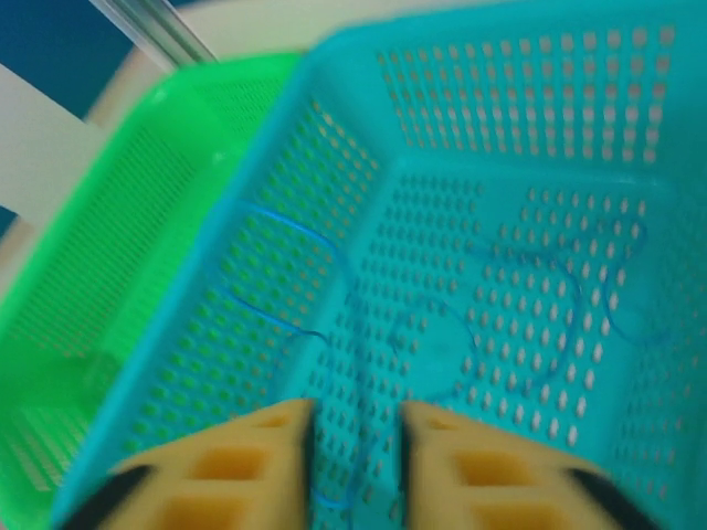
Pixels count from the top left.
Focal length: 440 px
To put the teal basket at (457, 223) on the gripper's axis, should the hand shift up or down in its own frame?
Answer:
down
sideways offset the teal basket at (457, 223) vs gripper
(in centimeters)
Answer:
7.0 cm to the right
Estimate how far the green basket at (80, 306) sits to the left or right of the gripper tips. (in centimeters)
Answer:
27.5 cm to the left
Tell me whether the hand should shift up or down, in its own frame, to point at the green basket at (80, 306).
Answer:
down
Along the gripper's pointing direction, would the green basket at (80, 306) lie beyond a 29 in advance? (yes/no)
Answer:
no
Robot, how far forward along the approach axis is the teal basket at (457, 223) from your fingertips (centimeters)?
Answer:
21.3 cm
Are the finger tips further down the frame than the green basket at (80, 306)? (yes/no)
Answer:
yes
